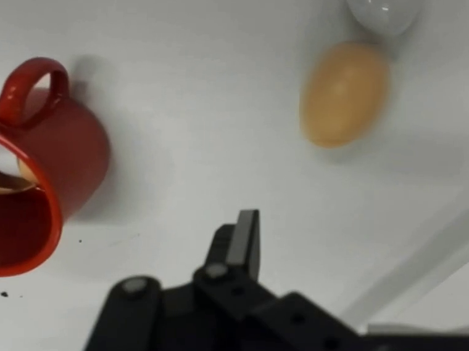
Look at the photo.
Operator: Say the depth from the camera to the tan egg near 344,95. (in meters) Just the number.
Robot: 0.245
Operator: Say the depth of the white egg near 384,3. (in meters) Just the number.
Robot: 0.226
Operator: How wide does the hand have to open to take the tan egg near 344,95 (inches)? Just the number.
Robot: 1.8
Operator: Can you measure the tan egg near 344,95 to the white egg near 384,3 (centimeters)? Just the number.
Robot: 5.0
